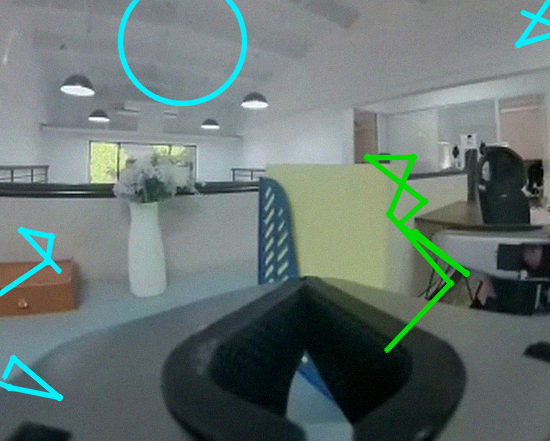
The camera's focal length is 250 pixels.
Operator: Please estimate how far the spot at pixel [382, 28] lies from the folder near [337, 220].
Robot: 4.33 metres
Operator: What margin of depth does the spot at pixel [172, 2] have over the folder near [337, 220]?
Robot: 2.56 metres
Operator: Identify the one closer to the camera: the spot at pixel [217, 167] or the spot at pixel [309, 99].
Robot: The spot at pixel [309, 99]
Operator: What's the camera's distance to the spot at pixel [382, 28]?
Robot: 2.96 metres
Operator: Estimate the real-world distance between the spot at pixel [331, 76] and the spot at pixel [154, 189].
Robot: 4.62 metres
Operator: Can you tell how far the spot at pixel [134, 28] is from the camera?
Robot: 3.31 metres
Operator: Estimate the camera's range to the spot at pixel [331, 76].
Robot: 4.10 metres
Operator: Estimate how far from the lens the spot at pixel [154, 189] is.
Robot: 0.55 metres
